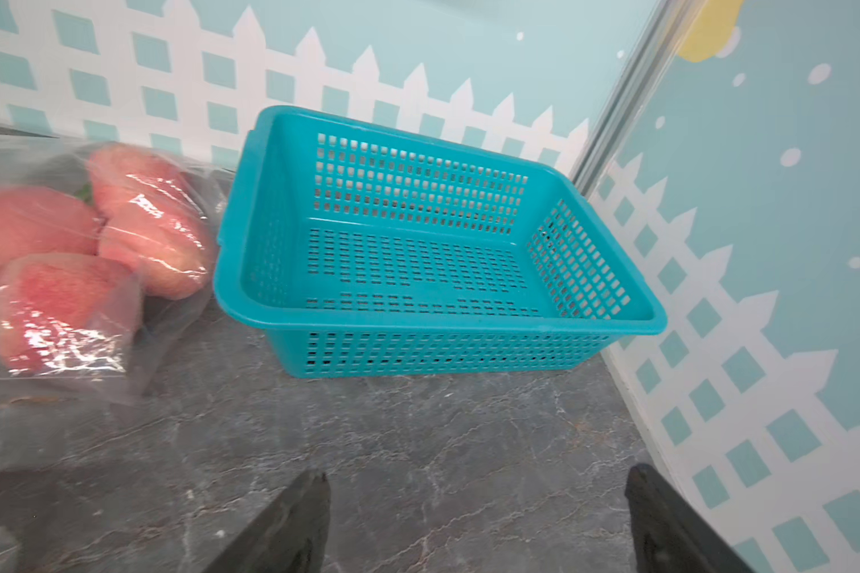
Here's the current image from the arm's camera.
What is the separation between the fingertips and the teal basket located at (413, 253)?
37.9 cm
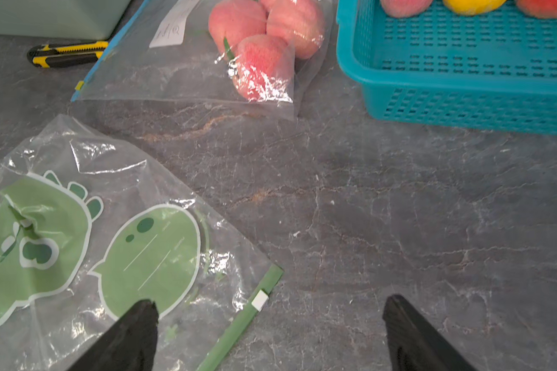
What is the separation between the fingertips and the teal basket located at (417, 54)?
35.5 cm
